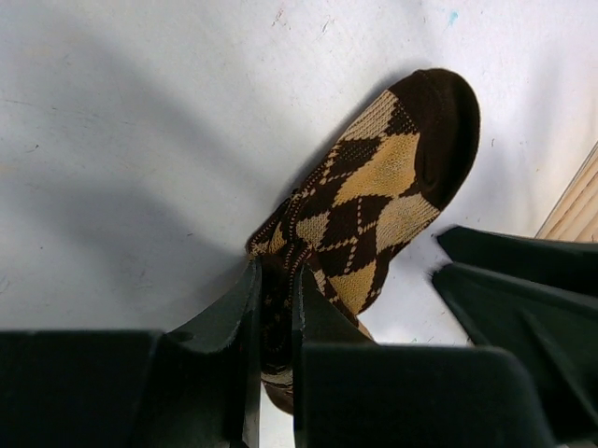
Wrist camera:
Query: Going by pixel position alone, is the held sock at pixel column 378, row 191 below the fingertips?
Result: no
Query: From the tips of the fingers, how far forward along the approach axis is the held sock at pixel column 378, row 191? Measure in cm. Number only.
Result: 3.8
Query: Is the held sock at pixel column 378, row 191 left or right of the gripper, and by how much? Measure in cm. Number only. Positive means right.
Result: 4.3
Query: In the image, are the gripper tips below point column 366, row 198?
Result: yes
